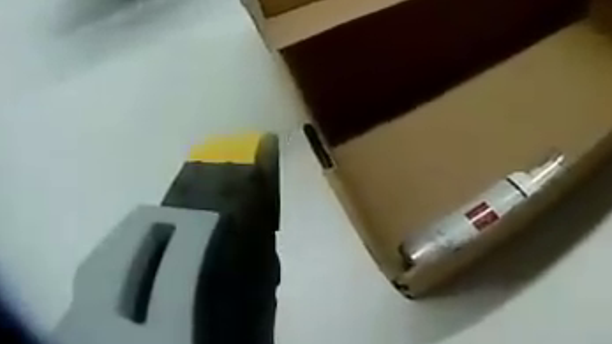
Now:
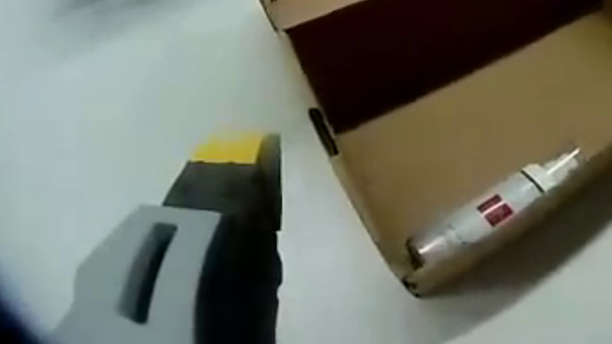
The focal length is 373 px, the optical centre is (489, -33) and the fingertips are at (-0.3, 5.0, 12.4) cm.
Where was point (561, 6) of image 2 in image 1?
[547, 16]
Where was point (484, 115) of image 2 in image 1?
[472, 124]
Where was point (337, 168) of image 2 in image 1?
[332, 180]
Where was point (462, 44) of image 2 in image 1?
[451, 57]
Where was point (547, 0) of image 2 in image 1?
[532, 12]
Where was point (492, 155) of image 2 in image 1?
[481, 162]
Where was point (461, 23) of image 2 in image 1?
[448, 37]
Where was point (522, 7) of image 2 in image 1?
[508, 20]
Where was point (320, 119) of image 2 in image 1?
[314, 134]
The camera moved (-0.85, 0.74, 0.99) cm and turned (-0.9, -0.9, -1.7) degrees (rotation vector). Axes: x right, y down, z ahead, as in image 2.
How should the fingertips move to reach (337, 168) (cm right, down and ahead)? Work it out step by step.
Match in image 1: (332, 180)
Lens distortion: too large to triangulate
Depth by eye ~ 13.3 cm
Right of the camera ~ -6.5 cm
Down from the camera ~ 8.6 cm
Offset = (right, down, depth) - fingertips = (-6.5, 8.6, 13.3) - (-0.3, 5.0, 12.4) = (-6.2, 3.6, 0.9) cm
Between the fingers? no
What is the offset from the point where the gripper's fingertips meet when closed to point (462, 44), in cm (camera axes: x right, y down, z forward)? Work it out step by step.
Match in image 1: (451, 57)
Lens distortion: small
Corrected for the turn = (451, 57) rotated by (0.9, 0.9, 1.7) degrees = (454, 50)
Disparity in x = 454 - 462 = -8 px, too small to triangulate
Depth by eye ~ 29.1 cm
Right of the camera ~ -2.1 cm
Down from the camera ~ 6.2 cm
Offset = (right, down, depth) - fingertips = (-2.1, 6.2, 29.1) - (-0.3, 5.0, 12.4) = (-1.8, 1.2, 16.7) cm
Between the fingers? no
